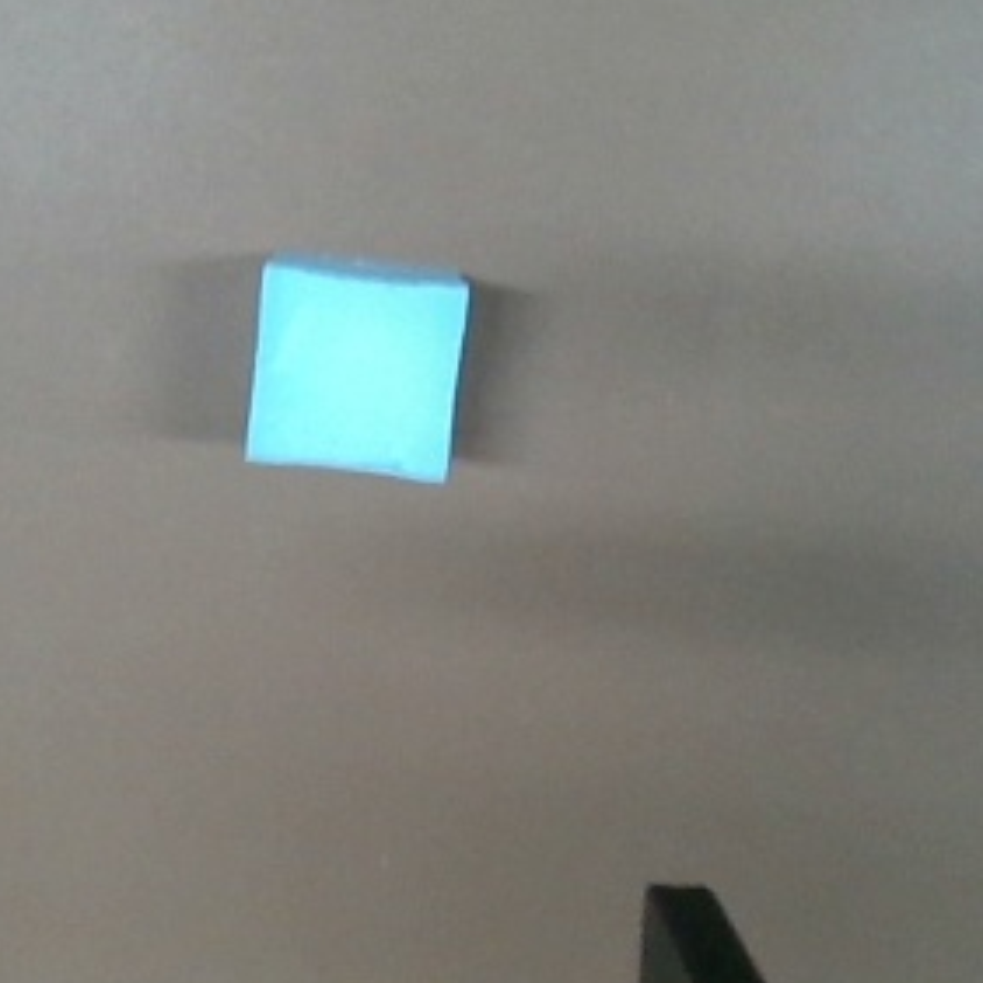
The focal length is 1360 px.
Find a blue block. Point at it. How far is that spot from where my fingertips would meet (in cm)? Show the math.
Where the fingertips would meet: at (244, 961), depth ≈ 16.4 cm
Blue block: at (362, 344), depth ≈ 39.8 cm
Forward = object depth - fingertip depth = 39.8 - 16.4 = 23.4 cm
Right of the fingertips ≈ 2.0 cm
Down from the fingertips ≈ -9.3 cm
Total distance = sqrt(forward^2 + right^2 + down^2) = sqrt(23.4^2 + 2.0^2 + (-9.3)^2) = 25.3 cm
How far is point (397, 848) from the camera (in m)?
0.49
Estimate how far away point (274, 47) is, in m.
0.44
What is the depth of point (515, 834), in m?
0.49
